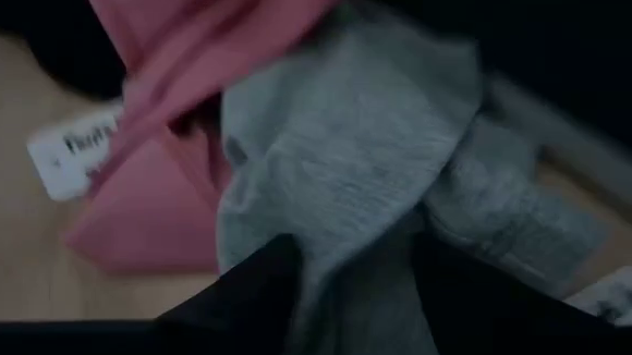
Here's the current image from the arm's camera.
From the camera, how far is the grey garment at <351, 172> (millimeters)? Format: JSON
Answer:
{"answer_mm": 110}
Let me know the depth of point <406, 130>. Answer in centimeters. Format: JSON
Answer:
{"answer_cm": 11}
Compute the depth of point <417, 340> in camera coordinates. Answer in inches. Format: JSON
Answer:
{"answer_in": 4}
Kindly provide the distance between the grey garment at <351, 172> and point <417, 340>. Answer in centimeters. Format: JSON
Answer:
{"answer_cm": 5}
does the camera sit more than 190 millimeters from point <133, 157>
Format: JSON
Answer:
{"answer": false}
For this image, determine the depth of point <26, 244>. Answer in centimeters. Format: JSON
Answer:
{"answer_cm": 14}
